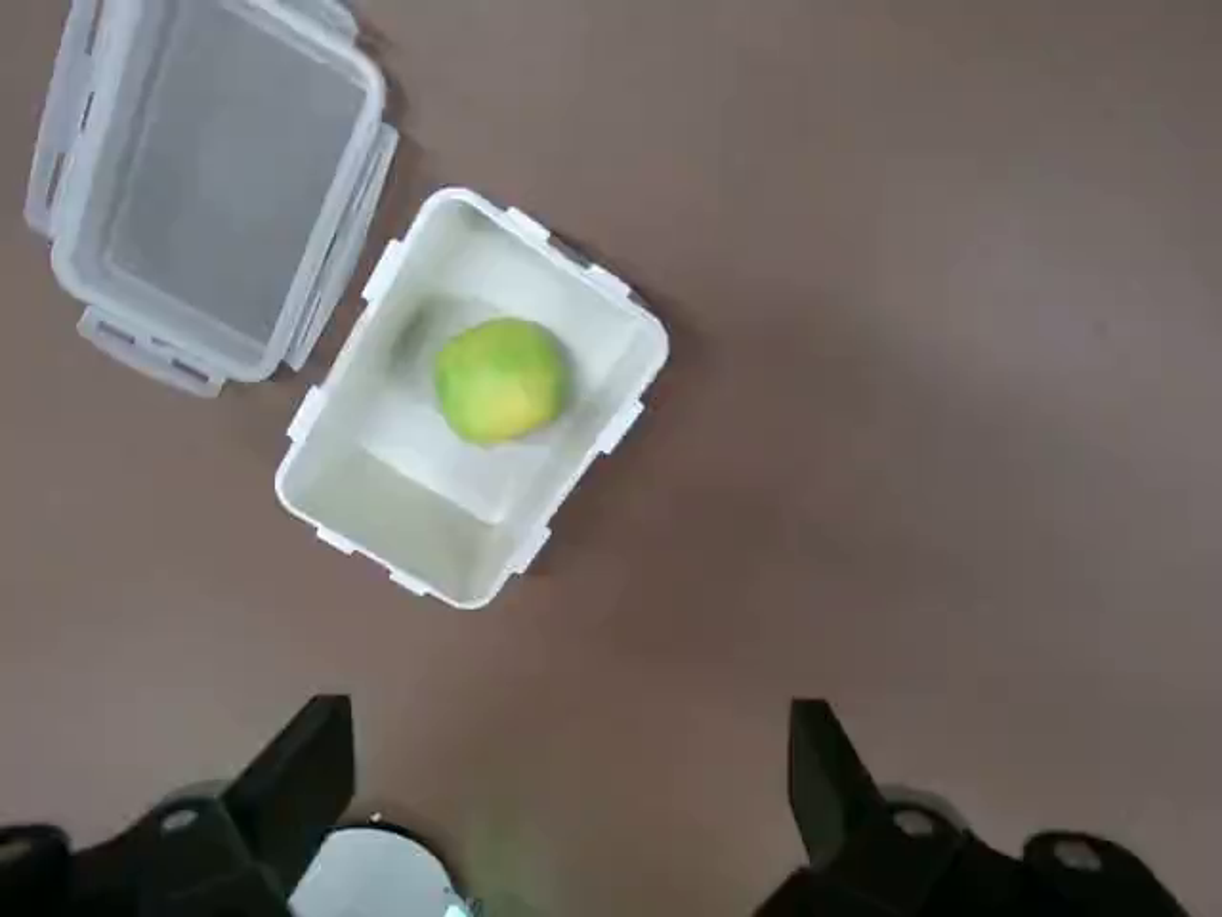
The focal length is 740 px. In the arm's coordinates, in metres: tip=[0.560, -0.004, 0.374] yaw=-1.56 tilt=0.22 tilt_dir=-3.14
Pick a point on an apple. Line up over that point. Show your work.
Apple: at (501, 379)
Where the gripper would land: (610, 358)
Offset right in the image ≈ -0.066 m
Offset up in the image ≈ 0.000 m
Image right, in the arm's axes = (cos(yaw), sin(yaw)) = (cos(-1.56), sin(-1.56)) = (0.011, -1.000)
Image up, in the arm's axes = (-sin(yaw), cos(yaw)) = (1.000, 0.011)
Move = offset right × image right + offset up × image up = -0.066 × (0.011, -1.000) + 0.000 × (1.000, 0.011) = (-0.001, 0.066) m
Target = tip + move = (0.560, -0.004) + (-0.001, 0.066) = (0.559, 0.062) m
Distance to move = √((-0.001)² + 0.066²) = 0.066 m
Already lined up (within 0.02 m)? 0.066 ≥ 0.02, so no
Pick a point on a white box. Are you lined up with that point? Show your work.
White box: at (409, 516)
Where the gripper would land: (610, 358)
Offset right in the image ≈ -0.139 m
Offset up in the image ≈ -0.101 m
Image right, in the arm's axes = (cos(yaw), sin(yaw)) = (cos(-1.56), sin(-1.56)) = (0.011, -1.000)
Image up, in the arm's axes = (-sin(yaw), cos(yaw)) = (1.000, 0.011)
Move = offset right × image right + offset up × image up = -0.139 × (0.011, -1.000) + (-0.101) × (1.000, 0.011) = (-0.103, 0.138) m
Target = tip + move = (0.560, -0.004) + (-0.103, 0.138) = (0.457, 0.134) m
Distance to move = √((-0.103)² + 0.138²) = 0.172 m
Lined up (within 0.02 m)? 0.172 ≥ 0.02, so no
